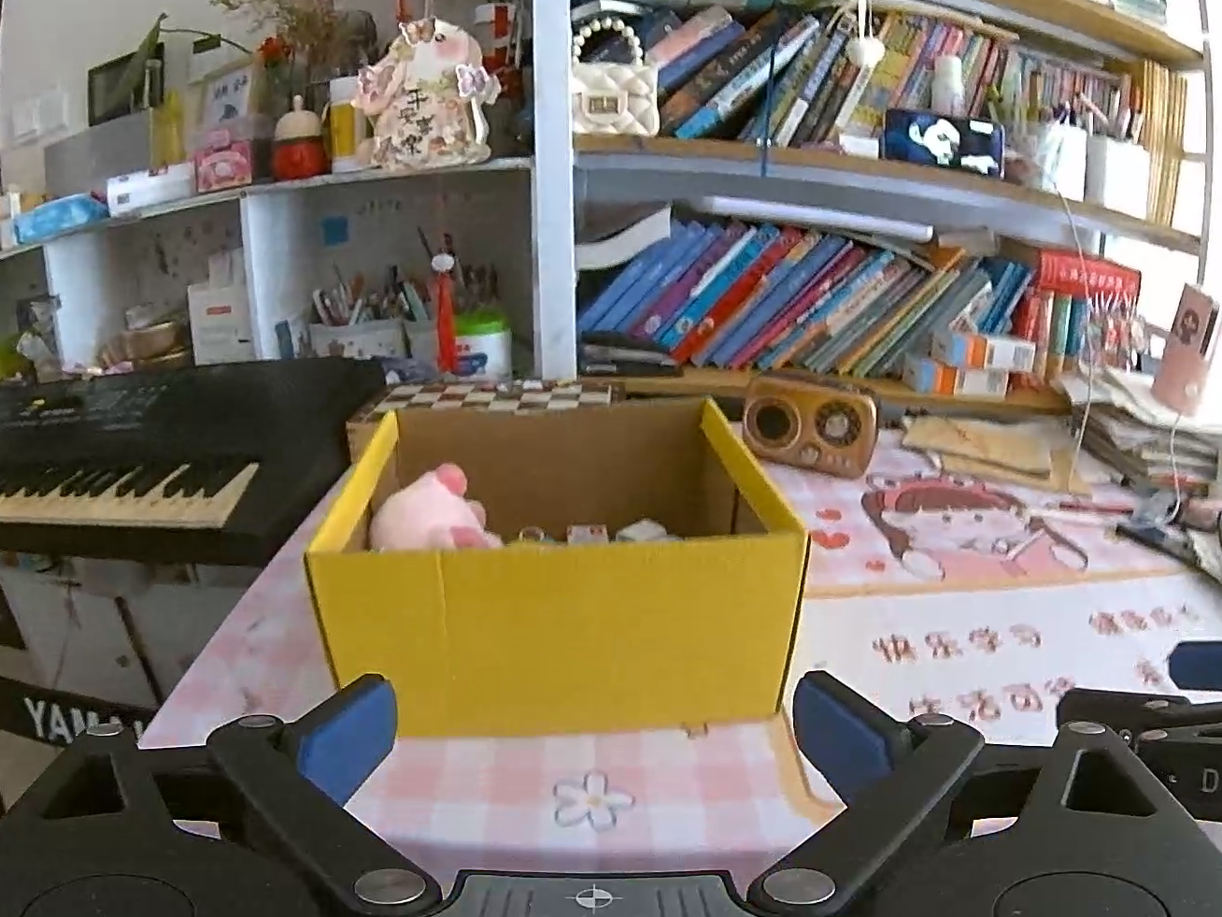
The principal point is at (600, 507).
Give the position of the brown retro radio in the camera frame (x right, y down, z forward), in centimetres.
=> (21.1, -8.7, 66.6)
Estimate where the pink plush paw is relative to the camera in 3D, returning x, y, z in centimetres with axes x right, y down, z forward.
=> (-9.7, 0.0, 39.2)
